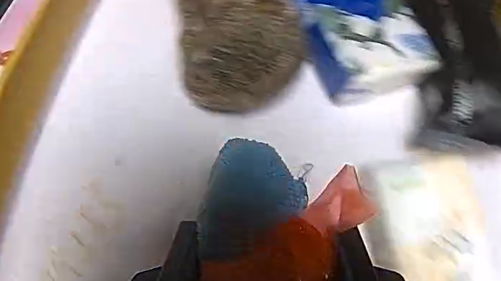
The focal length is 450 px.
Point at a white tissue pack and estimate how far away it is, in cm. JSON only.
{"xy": [441, 231], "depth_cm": 15.7}
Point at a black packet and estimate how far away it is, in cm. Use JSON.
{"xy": [470, 65], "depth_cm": 18.4}
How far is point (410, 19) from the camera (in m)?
0.203
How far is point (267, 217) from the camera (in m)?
0.111
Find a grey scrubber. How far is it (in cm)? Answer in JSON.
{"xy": [235, 36], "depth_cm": 18.5}
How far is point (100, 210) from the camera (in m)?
0.147
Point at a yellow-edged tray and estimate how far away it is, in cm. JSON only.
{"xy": [116, 166], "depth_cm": 15.6}
